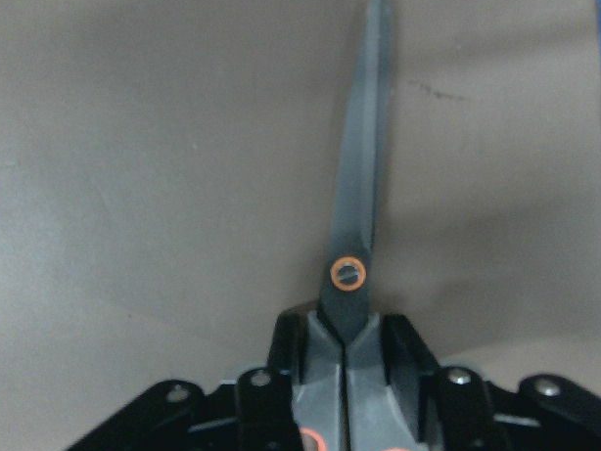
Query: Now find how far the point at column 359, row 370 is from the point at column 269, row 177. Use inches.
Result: Best guess: 2.6 inches.
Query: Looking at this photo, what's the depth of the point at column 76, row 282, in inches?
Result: Roughly 6.1 inches from the viewpoint.
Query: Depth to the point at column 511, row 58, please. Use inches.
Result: The depth is 5.2 inches.
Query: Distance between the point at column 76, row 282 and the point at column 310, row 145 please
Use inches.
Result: Best guess: 3.6 inches.
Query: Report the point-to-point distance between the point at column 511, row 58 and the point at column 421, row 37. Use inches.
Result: I'd say 1.1 inches.
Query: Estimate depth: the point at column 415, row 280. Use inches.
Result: Its depth is about 5.6 inches.
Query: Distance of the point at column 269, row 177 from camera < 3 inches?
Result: no
